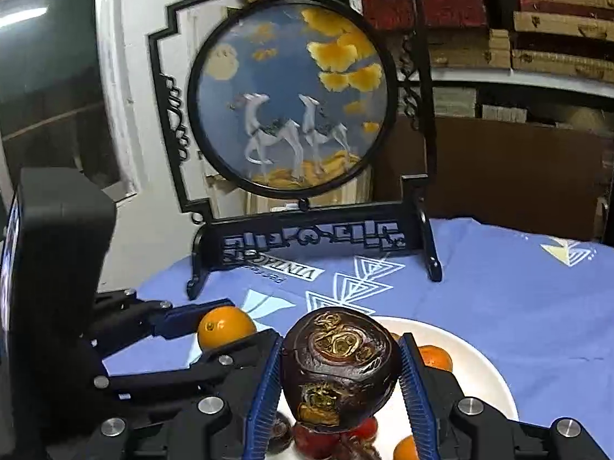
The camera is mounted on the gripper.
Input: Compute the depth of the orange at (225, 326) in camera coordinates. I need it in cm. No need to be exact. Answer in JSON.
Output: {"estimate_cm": 18}
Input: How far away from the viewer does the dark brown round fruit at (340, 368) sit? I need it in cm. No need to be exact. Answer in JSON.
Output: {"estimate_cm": 10}
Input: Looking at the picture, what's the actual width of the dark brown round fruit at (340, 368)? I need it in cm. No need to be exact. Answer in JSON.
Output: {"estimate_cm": 4}
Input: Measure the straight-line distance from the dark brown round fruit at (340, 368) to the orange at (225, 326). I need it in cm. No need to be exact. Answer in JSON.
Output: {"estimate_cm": 10}
